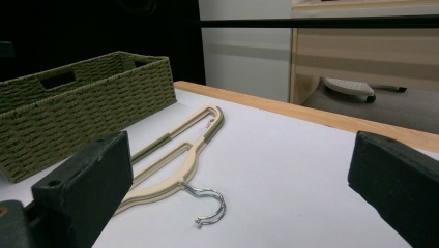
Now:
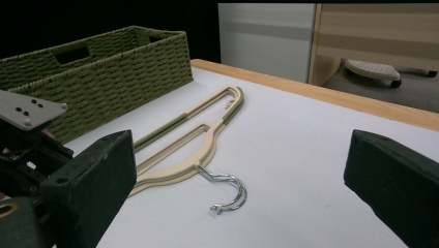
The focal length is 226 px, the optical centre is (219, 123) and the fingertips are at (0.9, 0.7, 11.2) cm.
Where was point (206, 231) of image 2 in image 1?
[189, 245]
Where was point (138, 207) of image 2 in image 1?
[122, 225]
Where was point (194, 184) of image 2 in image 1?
[177, 200]
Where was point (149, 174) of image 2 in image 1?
[134, 192]
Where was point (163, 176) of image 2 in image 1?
[147, 194]
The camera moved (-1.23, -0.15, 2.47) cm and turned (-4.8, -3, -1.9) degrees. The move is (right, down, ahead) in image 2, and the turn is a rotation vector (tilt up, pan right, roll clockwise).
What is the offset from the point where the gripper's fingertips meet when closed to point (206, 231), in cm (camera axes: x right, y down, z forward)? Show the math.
In image 1: (189, 245)
Lens distortion: small
With the camera's turn undone = (189, 245) rotated by (4.8, 3, 1.9) degrees = (198, 220)
Parallax in y = 220 - 231 = -11 px
Pixels from centre = 220 - 123 = 97 px
Depth = (focal length · move down - pixels from centre · move ahead) / parallax = (226 · (-0.15) - 97 · 2.47) / (-11) = (-33.9 - 239.59) / (-11) = -273.49 / (-11) = 24.9 cm
Right of the camera = (x - centre x) · depth / focal length = (206 - 219) · 24.9 / 226 = -1.4 cm
Down from the camera = (y - centre y) · depth / focal length = (231 - 123) · 24.9 / 226 = 11.9 cm
From the fingertips = (right, down, depth) - fingertips = (-1.4, 11.9, 24.9) - (0.9, 0.7, 11.2) = (-2.3, 11.2, 13.7) cm
Between the fingers? no
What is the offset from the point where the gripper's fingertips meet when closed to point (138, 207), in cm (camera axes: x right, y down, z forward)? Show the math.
In image 1: (122, 225)
Lens distortion: small
With the camera's turn undone = (122, 225) rotated by (4.8, 3, 1.9) degrees = (136, 198)
Parallax in y = 198 - 207 = -9 px, too small to triangulate
Depth ≈ 28.2 cm
Right of the camera = (x - centre x) · depth / focal length = (138 - 219) · 28.2 / 226 = -10.1 cm
Down from the camera = (y - centre y) · depth / focal length = (207 - 123) · 28.2 / 226 = 10.5 cm
From the fingertips = (right, down, depth) - fingertips = (-10.1, 10.5, 28.2) - (0.9, 0.7, 11.2) = (-11.0, 9.8, 17.0) cm
Between the fingers? no
